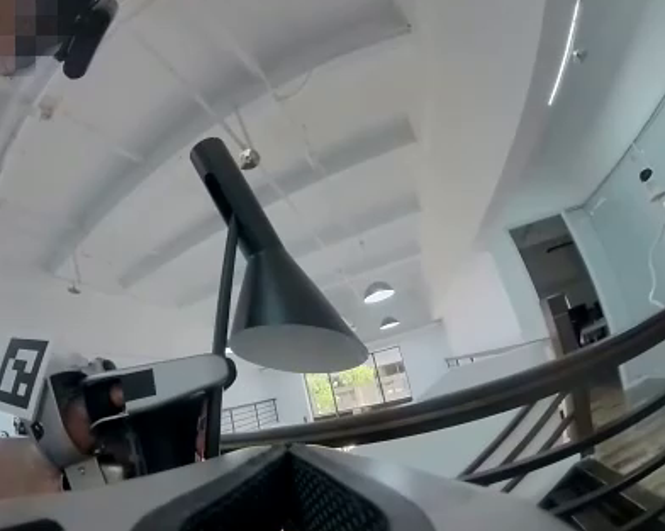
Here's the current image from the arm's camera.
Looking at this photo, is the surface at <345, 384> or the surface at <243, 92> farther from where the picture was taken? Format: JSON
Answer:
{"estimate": "surface at <345, 384>"}
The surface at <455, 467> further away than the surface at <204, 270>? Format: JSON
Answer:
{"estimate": false}
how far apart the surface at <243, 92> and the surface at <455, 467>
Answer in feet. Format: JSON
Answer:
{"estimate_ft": 13.0}
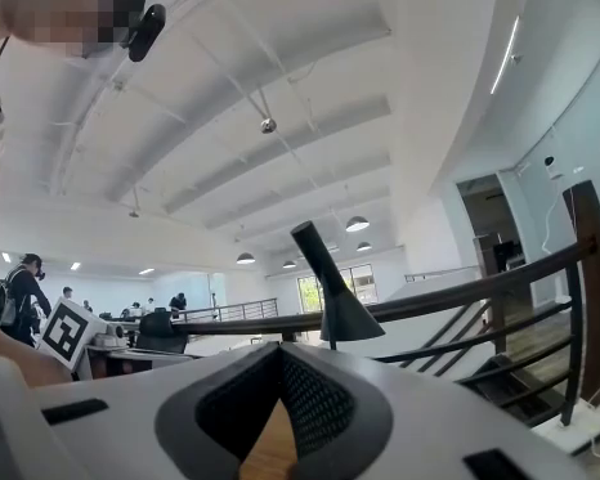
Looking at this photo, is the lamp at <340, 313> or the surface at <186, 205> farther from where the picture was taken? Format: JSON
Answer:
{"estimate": "surface at <186, 205>"}
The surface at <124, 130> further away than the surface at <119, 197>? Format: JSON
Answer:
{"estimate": false}
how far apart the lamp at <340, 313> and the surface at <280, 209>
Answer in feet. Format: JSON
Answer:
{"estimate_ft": 18.8}
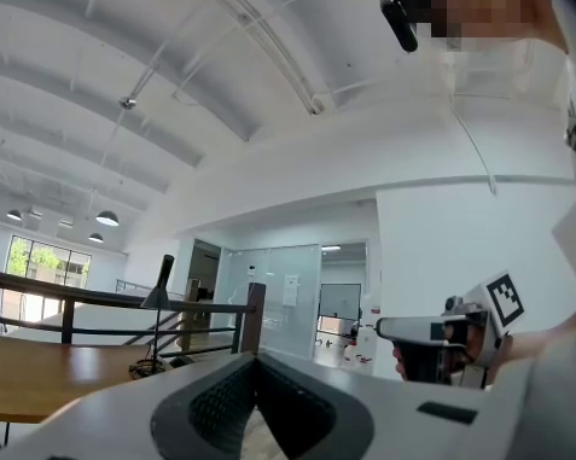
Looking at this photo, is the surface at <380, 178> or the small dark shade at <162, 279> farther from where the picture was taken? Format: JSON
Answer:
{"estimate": "surface at <380, 178>"}
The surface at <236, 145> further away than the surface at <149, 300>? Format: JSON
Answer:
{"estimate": true}
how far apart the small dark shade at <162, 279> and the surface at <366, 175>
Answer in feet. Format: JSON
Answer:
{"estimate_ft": 6.1}
